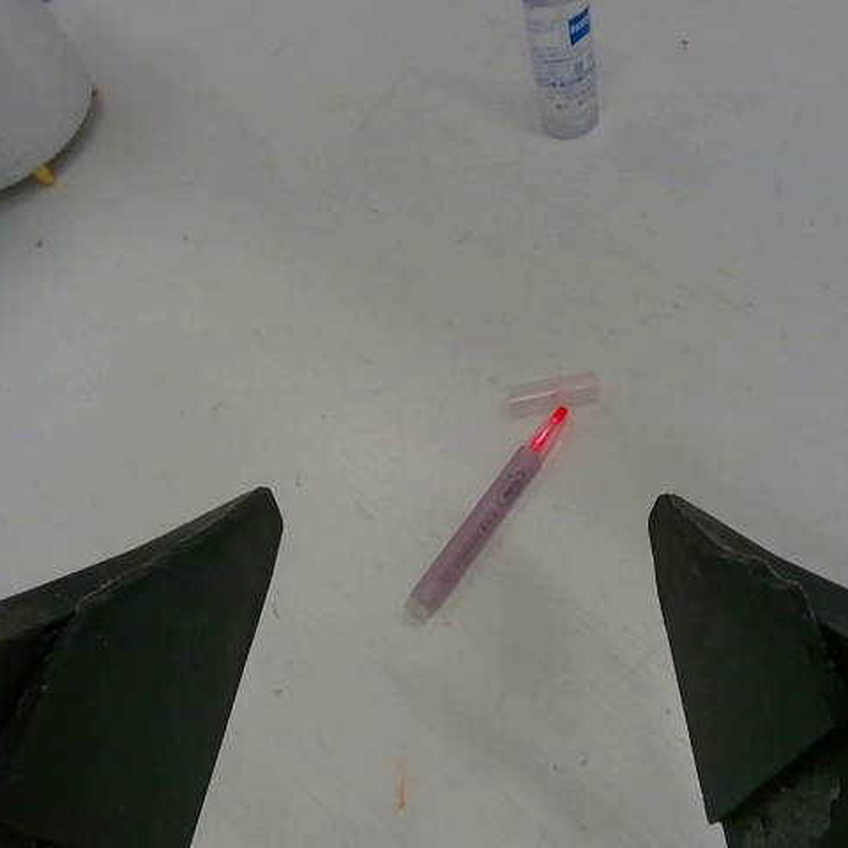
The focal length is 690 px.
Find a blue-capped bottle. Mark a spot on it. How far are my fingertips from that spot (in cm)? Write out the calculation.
Where the fingertips would meet: at (462, 511), depth ≈ 14.9 cm
Blue-capped bottle: at (559, 75), depth ≈ 34.7 cm
Ahead = object depth - fingertip depth = 34.7 - 14.9 = 19.8 cm
Right of the fingertips ≈ 4.0 cm
Down from the fingertips ≈ -19.8 cm
Total distance = sqrt(ahead^2 + right^2 + down^2) = sqrt(19.8^2 + 4.0^2 + (-19.8)^2) = 28.3 cm
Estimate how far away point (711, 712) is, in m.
0.113
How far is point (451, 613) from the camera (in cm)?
27.2
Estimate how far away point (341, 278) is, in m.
0.365
